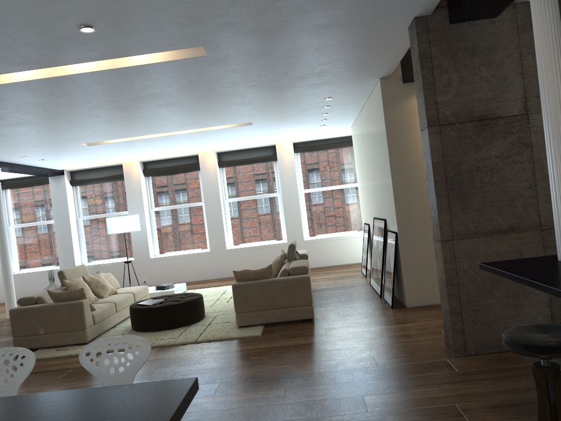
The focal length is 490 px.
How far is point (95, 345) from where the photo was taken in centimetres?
287

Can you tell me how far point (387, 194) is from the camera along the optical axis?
6.74 m

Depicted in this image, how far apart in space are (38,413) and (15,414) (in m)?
0.11

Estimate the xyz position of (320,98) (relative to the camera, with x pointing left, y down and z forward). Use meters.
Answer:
(-0.59, -1.63, 7.06)

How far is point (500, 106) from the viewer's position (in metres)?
4.22

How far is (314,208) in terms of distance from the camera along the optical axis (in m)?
11.7

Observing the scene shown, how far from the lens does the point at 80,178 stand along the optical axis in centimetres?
1191

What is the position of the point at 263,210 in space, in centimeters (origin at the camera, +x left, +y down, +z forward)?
(40, -1, 1174)

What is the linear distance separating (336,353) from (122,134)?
5.25 metres

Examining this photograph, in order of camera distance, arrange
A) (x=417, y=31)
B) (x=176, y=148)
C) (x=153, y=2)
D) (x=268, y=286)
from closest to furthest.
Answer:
1. (x=153, y=2)
2. (x=417, y=31)
3. (x=268, y=286)
4. (x=176, y=148)

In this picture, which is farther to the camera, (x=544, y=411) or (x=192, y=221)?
(x=192, y=221)

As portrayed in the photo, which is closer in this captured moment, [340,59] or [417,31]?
[417,31]

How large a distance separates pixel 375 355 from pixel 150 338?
10.0ft

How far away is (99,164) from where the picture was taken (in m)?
11.3

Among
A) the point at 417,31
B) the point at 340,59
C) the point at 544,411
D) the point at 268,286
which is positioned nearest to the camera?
the point at 544,411

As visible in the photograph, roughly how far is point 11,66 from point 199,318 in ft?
13.1

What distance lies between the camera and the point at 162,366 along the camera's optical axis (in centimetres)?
502

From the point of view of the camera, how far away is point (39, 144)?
7.99 m

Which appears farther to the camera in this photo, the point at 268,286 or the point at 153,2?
the point at 268,286

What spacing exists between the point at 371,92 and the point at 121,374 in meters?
5.50

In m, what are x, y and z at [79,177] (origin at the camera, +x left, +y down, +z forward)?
(4.92, -0.80, 11.91)

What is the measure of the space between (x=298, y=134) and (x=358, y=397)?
24.1 ft

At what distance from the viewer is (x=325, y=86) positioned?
6.40 meters
